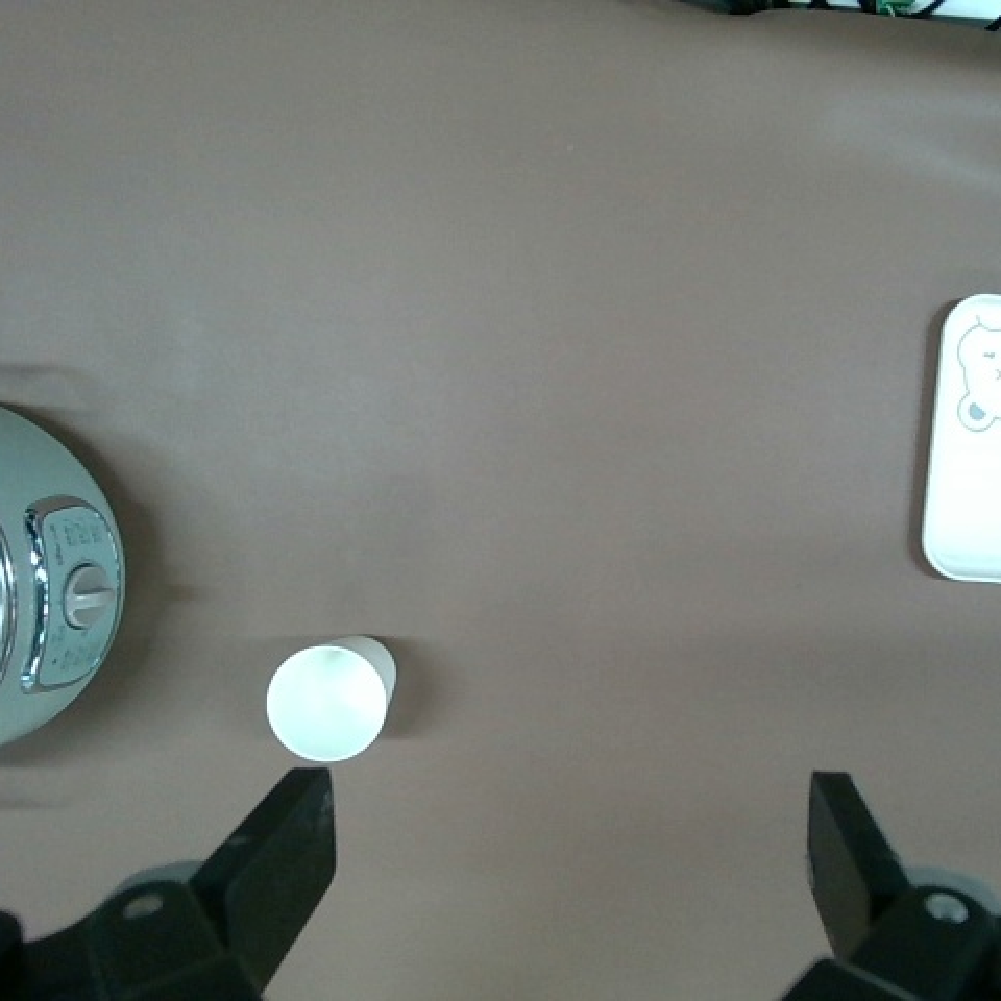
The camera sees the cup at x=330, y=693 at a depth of 52.4 centimeters.
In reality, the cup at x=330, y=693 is 8.1 centimeters wide.
